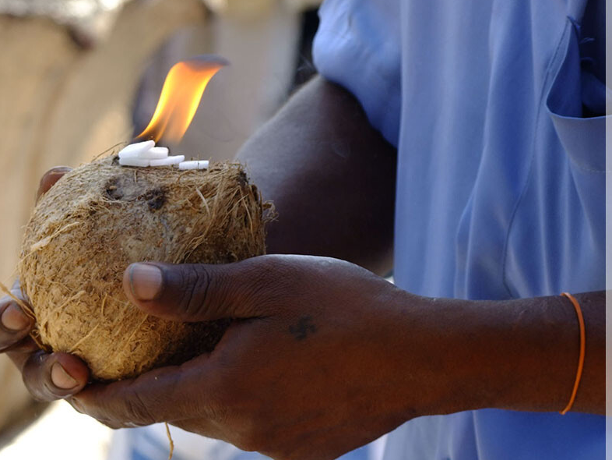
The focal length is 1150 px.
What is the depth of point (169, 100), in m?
0.647
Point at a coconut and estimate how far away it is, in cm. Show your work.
Pixel: (121, 238)
Edges: (34, 329), (244, 172)
Span in the image = √((244 − 34)² + (329 − 172)²) = 262 px
Physical span ≈ 13.8 cm
Distance from the camera = focal length × physical span ÷ span in the image = 1150 × 13.8 ÷ 262 = 60.6 cm
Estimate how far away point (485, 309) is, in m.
0.560
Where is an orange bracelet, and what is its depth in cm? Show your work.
Pixel: (581, 355)
Edges: (564, 414), (576, 300)
Span in the image = √((576 − 564)² + (414 − 300)²) = 115 px
Physical span ≈ 5.4 cm
Distance from the camera = focal length × physical span ÷ span in the image = 1150 × 5.4 ÷ 115 = 54.0 cm
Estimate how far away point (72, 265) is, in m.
0.599
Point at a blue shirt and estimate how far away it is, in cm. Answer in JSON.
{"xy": [484, 182], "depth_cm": 64.1}
